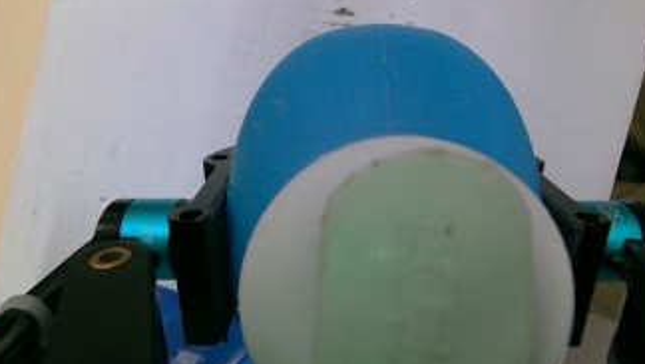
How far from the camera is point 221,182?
0.330 ft

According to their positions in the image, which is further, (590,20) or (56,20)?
(56,20)

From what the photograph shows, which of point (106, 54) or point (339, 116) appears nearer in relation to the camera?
point (339, 116)

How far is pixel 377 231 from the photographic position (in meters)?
0.061

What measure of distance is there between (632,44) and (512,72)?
91 mm

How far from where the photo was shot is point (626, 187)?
1.618ft

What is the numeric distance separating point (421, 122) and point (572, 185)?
0.315 meters

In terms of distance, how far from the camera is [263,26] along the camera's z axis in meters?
0.361

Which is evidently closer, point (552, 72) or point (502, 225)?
point (502, 225)

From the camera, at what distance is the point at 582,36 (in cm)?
32.8

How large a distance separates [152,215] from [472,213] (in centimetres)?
6.4

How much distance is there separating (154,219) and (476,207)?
64 millimetres

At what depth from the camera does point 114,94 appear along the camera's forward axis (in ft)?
1.256

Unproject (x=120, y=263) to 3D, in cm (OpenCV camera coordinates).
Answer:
(-3.5, 1.4, 7.5)

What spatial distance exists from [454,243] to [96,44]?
41.1 cm

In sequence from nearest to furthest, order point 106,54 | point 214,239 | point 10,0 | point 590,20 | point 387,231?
1. point 387,231
2. point 214,239
3. point 590,20
4. point 106,54
5. point 10,0

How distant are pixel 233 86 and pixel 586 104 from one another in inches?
11.21

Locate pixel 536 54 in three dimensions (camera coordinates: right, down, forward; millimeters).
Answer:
(169, -101, 333)

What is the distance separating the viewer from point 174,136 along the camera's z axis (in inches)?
14.85

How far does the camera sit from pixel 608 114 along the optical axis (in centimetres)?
32.8

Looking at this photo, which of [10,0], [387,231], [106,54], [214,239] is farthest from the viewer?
[10,0]

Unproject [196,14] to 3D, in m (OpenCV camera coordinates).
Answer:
(-0.109, -0.144, 0.368)

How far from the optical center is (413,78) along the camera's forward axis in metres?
0.083
